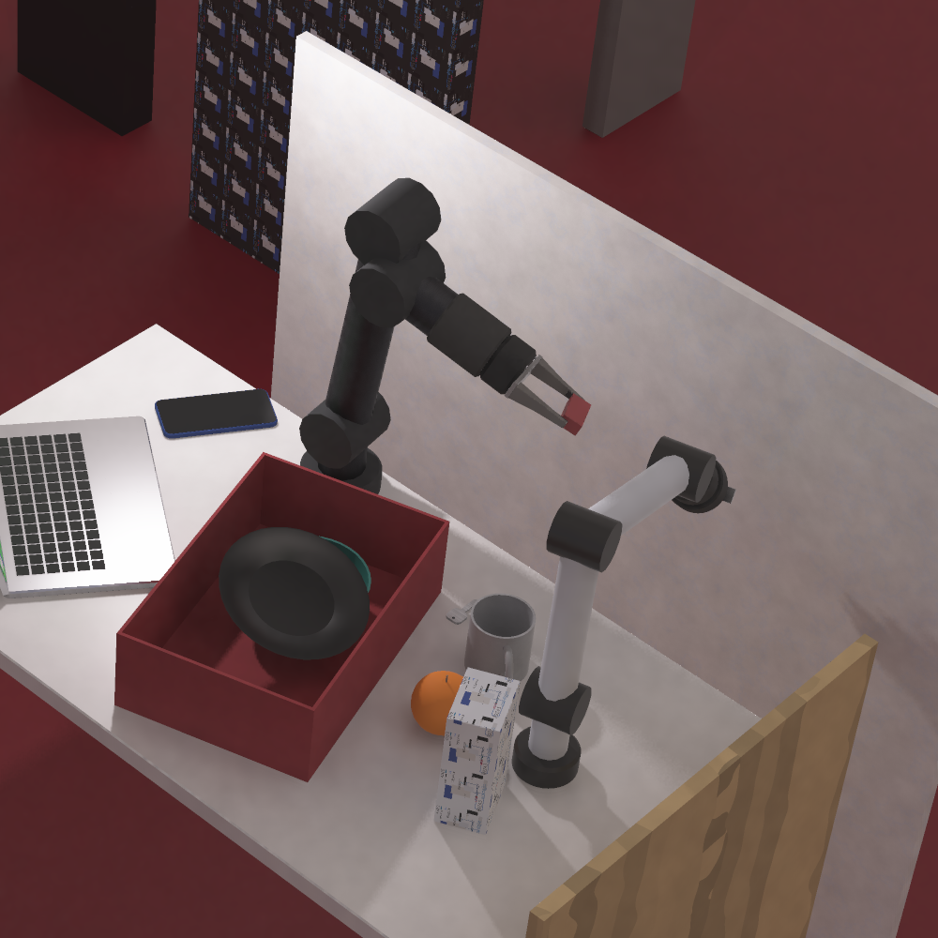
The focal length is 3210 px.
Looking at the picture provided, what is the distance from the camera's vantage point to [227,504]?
3.980 metres

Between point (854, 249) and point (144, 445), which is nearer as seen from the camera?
point (144, 445)

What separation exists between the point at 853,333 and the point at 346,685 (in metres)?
2.341

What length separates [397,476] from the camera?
465.6 cm

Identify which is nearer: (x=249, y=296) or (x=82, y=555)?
(x=82, y=555)

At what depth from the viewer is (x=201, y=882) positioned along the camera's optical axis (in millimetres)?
4764

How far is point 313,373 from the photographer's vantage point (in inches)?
184.14

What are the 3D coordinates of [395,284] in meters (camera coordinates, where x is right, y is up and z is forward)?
(-0.088, 0.221, 3.845)

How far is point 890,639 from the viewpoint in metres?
4.120

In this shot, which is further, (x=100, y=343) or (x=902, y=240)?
(x=902, y=240)

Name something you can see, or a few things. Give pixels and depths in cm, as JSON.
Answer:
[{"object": "box", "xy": [476, 750], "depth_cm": 367.3}, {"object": "block", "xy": [575, 414], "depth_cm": 387.5}]

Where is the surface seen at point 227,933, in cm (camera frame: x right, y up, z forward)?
(-35.3, -68.0, 469.4)

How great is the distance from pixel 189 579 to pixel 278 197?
194.7 centimetres

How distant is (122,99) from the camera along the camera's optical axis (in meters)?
6.116

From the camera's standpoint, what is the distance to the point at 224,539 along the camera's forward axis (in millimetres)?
4017

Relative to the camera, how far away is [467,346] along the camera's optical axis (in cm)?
386.5

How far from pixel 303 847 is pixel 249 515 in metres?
0.529

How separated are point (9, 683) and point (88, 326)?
35.77 inches
